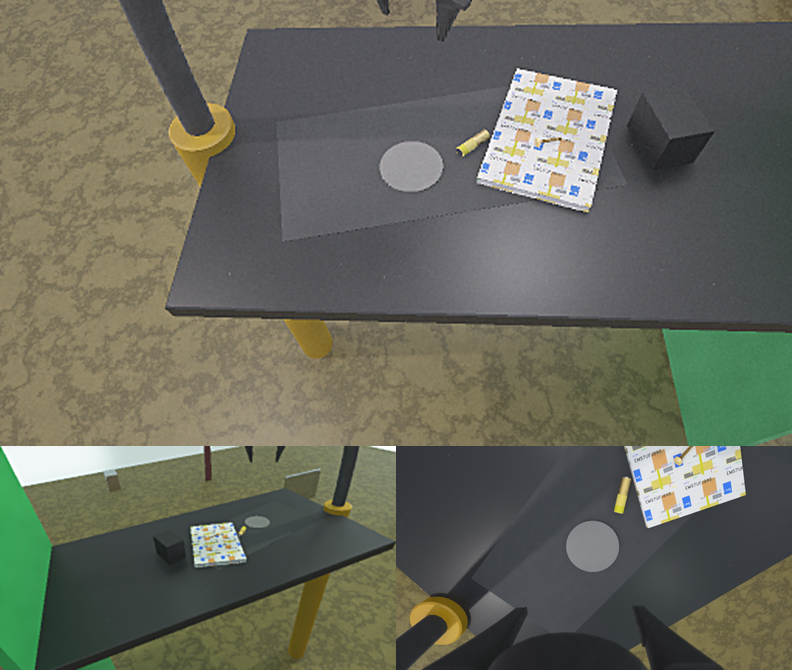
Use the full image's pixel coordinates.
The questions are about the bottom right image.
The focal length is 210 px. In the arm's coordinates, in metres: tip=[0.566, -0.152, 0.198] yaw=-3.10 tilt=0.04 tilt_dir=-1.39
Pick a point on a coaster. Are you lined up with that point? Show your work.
Coaster: pixel (592, 546)
Going straight down, the gripper lands at: (589, 536)
Offset right in the image ≈ 0.005 m
Offset up in the image ≈ -0.016 m
Image right, in the arm's axes = (cos(yaw), sin(yaw)) = (cos(-3.10), sin(-3.10)) = (-0.999, -0.042)
Image up, in the arm's axes = (-sin(yaw), cos(yaw)) = (0.042, -0.999)
Move = offset right · image right + offset up · image up = 0.005 · (-0.999, -0.042) + (-0.016) · (0.042, -0.999) = (-0.006, 0.016) m
Goal = tip + move = (0.566, -0.152) + (-0.006, 0.016) = (0.560, -0.136) m
Length of the move = √((-0.006)² + 0.016²) = 0.017 m
Lined up (within 0.02 m)? 0.017 < 0.02, so yes
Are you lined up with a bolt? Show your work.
Bolt: pixel (679, 459)
Going straight down, the gripper lands at: (589, 536)
Offset right in the image ≈ 0.124 m
Offset up in the image ≈ 0.106 m
Image right, in the arm's axes = (cos(yaw), sin(yaw)) = (cos(-3.10), sin(-3.10)) = (-0.999, -0.042)
Image up, in the arm's axes = (-sin(yaw), cos(yaw)) = (0.042, -0.999)
Move = offset right · image right + offset up · image up = 0.124 · (-0.999, -0.042) + 0.106 · (0.042, -0.999) = (-0.119, -0.111) m
Goal = tip + move = (0.566, -0.152) + (-0.119, -0.111) = (0.447, -0.263) m
Length of the move = √((-0.119)² + (-0.111)²) = 0.163 m
Lined up (within 0.02 m)? 0.163 ≥ 0.02, so no
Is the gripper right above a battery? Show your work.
Battery: pixel (622, 494)
Going straight down, the gripper lands at: (589, 536)
Offset right in the image ≈ 0.051 m
Offset up in the image ≈ 0.062 m
Image right, in the arm's axes = (cos(yaw), sin(yaw)) = (cos(-3.10), sin(-3.10)) = (-0.999, -0.042)
Image up, in the arm's axes = (-sin(yaw), cos(yaw)) = (0.042, -0.999)
Move = offset right · image right + offset up · image up = 0.051 · (-0.999, -0.042) + 0.062 · (0.042, -0.999) = (-0.048, -0.064) m
Goal = tip + move = (0.566, -0.152) + (-0.048, -0.064) = (0.518, -0.216) m
Length of the move = √((-0.048)² + (-0.064)²) = 0.080 m
Lined up (within 0.02 m)? 0.080 ≥ 0.02, so no
